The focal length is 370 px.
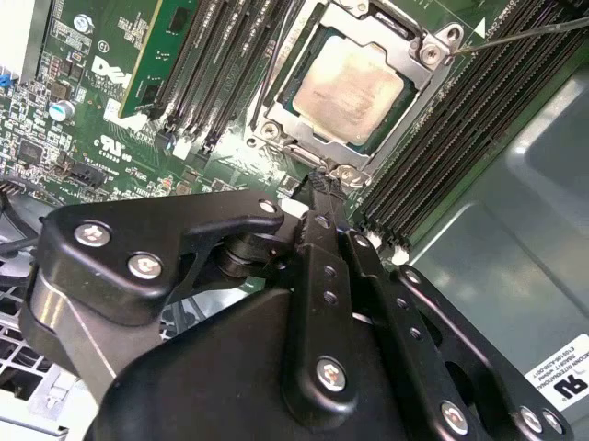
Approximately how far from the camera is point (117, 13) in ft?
0.536

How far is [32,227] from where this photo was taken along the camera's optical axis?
0.736 ft

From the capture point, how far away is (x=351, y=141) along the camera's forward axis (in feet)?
0.611

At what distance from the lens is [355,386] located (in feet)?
0.207

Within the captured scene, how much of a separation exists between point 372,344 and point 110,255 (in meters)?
0.059

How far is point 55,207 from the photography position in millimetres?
215

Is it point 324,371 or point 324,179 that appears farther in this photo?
point 324,179

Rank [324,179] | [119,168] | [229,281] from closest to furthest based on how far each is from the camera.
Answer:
[229,281] < [324,179] < [119,168]

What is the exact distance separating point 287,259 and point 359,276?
0.024 m

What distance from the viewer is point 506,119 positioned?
0.609 feet

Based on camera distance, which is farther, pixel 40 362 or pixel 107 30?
pixel 40 362

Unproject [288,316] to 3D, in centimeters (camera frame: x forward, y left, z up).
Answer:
(7.8, 0.1, -2.1)

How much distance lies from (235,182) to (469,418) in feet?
0.538

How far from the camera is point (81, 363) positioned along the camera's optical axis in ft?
0.213

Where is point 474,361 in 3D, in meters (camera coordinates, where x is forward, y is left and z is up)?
(0.096, -0.048, -0.038)

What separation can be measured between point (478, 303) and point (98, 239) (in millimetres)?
163

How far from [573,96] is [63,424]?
12.05 inches

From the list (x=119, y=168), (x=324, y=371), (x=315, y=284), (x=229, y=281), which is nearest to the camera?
(x=324, y=371)

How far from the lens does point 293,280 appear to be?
92mm

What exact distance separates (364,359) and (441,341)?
0.118 ft

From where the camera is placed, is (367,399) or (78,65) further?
(78,65)

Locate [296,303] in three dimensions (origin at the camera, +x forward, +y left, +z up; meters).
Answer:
(0.079, -0.001, -0.018)

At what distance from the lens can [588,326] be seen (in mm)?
124
